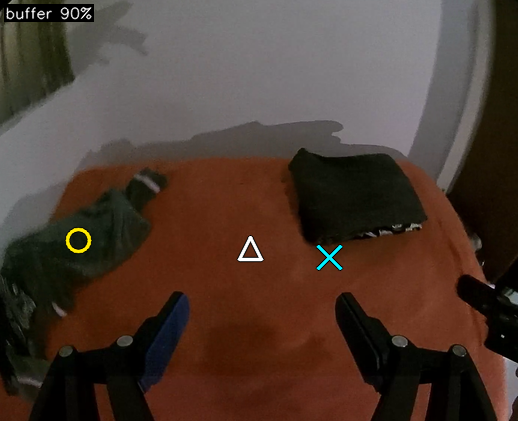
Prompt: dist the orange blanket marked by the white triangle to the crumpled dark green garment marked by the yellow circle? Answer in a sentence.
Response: A string stretched from the orange blanket marked by the white triangle to the crumpled dark green garment marked by the yellow circle would measure 47.6 cm.

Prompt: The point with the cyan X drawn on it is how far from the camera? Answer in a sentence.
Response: Relative to the camera, the point with the cyan X drawn on it sits at a depth of 49.5 cm.

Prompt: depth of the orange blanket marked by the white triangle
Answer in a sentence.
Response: The depth of the orange blanket marked by the white triangle is 51.8 cm.

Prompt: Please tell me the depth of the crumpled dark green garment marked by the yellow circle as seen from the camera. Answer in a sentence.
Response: From where the picture was taken, the crumpled dark green garment marked by the yellow circle is about 48.3 cm away.

